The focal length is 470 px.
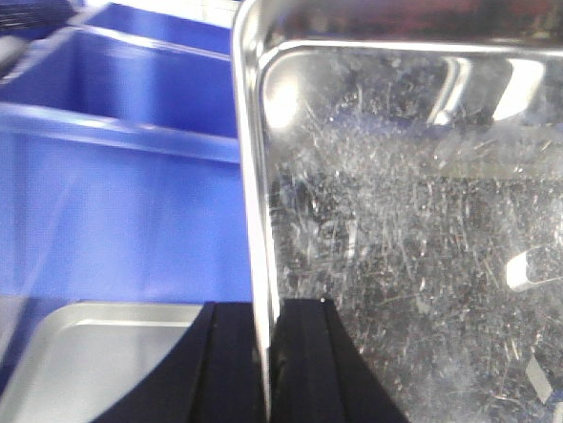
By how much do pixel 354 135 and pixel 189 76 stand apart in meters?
0.584

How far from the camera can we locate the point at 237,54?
0.166 meters

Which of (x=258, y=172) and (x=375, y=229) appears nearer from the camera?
(x=258, y=172)

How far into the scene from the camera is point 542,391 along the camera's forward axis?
186mm

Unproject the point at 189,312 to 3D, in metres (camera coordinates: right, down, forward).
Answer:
(-0.085, 0.093, 0.436)

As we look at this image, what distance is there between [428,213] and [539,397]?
79mm

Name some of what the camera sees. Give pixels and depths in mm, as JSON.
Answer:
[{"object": "silver tray", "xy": [415, 225], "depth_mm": 197}]

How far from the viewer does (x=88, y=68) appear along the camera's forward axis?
64.3 centimetres

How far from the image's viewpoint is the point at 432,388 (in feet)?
0.588

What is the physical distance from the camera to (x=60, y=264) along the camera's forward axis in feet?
1.259

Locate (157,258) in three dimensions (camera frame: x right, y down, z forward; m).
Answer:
(-0.106, 0.040, 0.401)

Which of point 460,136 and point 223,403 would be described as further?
point 460,136

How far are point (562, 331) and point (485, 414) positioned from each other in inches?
1.94

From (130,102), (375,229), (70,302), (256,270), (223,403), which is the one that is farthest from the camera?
(130,102)

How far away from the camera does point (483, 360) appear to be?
18.8 cm

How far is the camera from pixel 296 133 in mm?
190

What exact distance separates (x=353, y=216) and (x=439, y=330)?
5.4cm

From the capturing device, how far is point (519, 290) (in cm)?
20.0
